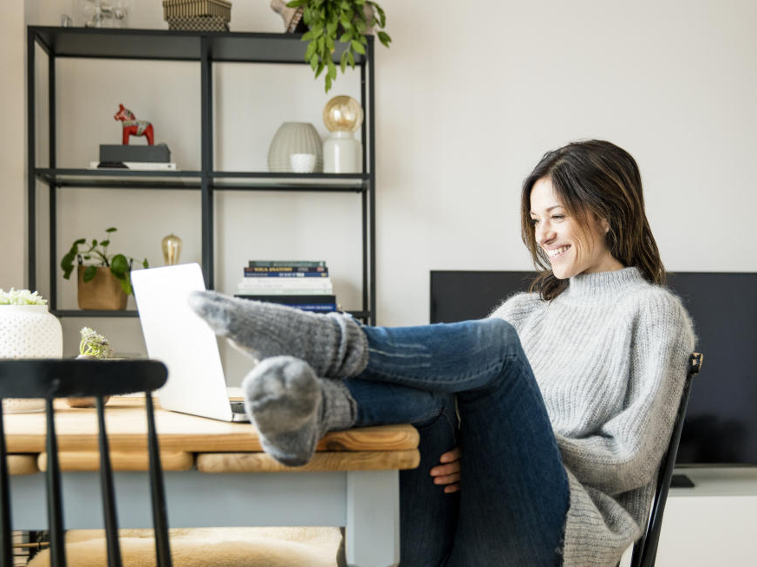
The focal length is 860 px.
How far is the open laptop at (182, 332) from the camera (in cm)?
106.4
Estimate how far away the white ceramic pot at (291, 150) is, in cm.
281.2
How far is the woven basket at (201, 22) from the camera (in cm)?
273.2
